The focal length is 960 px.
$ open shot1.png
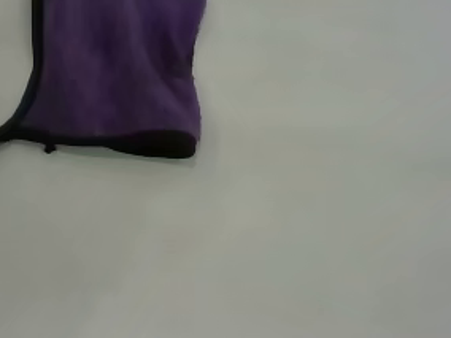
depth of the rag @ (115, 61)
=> Roughly 565 millimetres
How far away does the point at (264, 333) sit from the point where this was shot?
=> Roughly 495 millimetres
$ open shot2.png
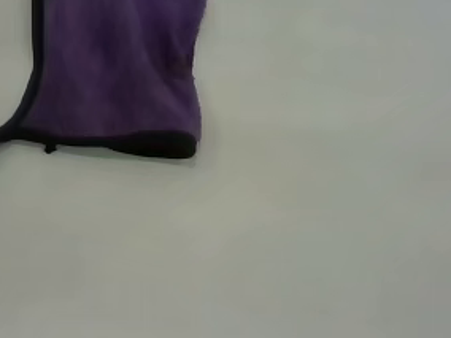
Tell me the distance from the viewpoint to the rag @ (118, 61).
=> Roughly 565 millimetres
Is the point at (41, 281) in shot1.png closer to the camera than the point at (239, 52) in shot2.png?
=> Yes
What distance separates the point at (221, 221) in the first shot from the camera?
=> Roughly 527 millimetres
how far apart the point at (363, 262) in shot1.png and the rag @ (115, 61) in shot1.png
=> Roughly 184 millimetres
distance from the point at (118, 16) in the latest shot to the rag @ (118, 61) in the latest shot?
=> Roughly 31 millimetres
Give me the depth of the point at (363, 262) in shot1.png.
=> Roughly 522 millimetres
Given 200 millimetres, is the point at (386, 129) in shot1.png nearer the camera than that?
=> No
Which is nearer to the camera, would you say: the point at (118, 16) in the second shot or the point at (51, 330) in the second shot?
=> The point at (51, 330) in the second shot
